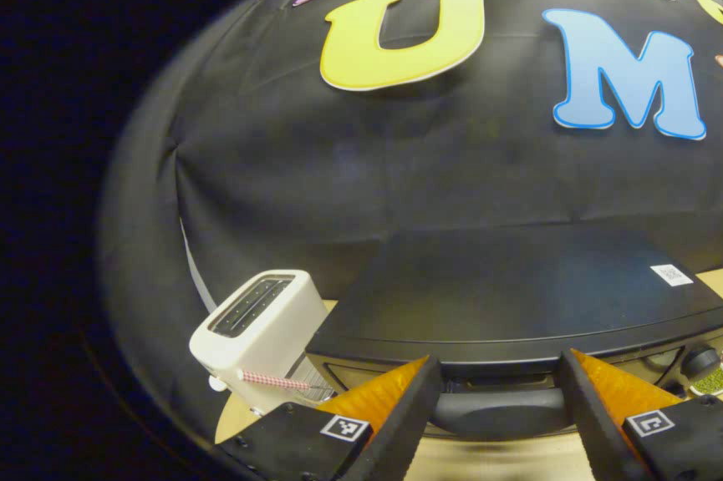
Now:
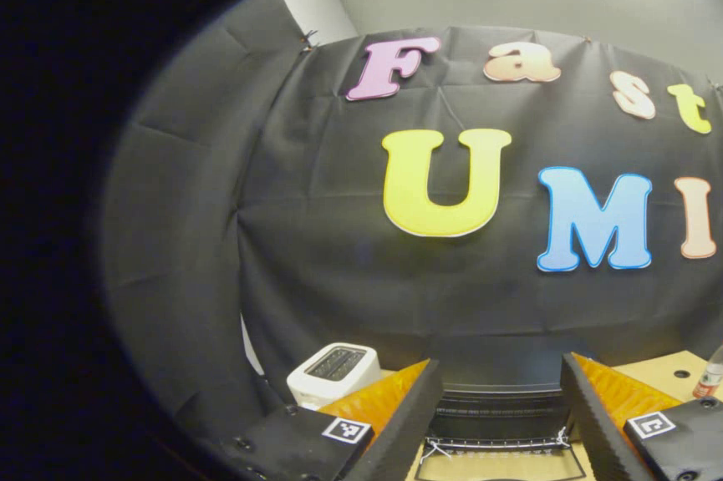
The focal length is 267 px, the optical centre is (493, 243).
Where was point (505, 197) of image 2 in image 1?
[495, 36]
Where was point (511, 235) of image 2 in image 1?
[509, 77]
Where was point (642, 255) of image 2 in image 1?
[695, 124]
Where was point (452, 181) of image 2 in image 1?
[415, 26]
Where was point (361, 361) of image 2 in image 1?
[284, 291]
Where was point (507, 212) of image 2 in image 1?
[501, 53]
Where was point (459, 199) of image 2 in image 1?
[424, 39]
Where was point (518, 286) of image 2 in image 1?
[526, 152]
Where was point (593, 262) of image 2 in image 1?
[635, 121]
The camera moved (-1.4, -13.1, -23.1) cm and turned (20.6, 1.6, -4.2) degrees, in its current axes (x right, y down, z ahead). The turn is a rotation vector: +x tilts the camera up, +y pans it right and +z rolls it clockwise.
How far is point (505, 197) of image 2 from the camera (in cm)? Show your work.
In image 1: (495, 36)
Lens distortion: too large to triangulate
Estimated depth ≈ 65.4 cm
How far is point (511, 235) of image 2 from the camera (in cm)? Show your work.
In image 1: (509, 77)
Lens distortion: too large to triangulate
Estimated depth ≈ 65.7 cm
